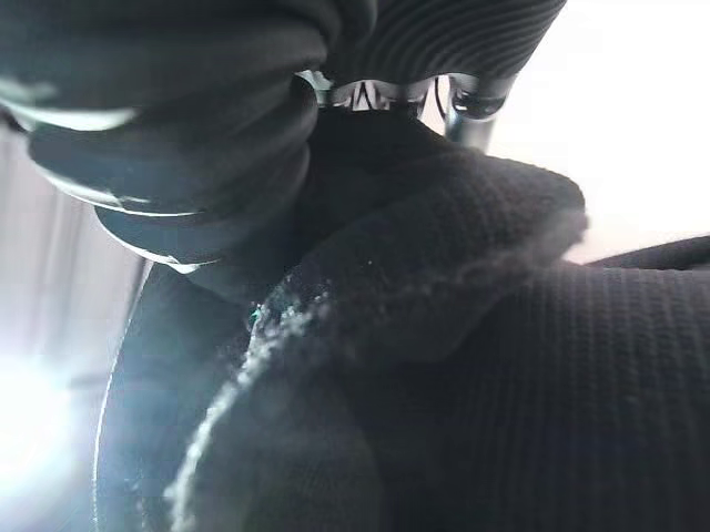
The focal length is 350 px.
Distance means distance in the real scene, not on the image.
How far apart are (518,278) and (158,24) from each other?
0.236 feet

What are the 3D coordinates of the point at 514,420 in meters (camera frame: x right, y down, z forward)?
(0.033, 0.026, 0.066)

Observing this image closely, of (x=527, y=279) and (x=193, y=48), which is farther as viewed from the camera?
(x=527, y=279)

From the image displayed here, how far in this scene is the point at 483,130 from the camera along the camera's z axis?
0.119m

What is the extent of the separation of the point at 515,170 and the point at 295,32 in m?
0.051

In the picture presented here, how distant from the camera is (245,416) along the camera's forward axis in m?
0.068

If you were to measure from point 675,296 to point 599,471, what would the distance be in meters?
0.034

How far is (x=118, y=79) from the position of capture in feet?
0.143

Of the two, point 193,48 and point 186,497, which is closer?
point 193,48

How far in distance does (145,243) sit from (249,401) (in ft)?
0.157

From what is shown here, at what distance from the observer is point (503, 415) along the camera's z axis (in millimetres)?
65

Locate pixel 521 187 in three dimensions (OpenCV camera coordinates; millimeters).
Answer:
(36, -19, 69)

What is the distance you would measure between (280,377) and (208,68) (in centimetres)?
5.0

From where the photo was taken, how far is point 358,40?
0.066 meters

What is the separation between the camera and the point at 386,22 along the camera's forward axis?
65 mm

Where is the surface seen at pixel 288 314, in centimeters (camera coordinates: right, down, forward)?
(-0.9, 0.6, 6.3)

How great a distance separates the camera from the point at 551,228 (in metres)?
0.067

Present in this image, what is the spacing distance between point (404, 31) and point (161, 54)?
0.150ft

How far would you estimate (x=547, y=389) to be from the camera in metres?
0.067

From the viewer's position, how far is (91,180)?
0.235ft
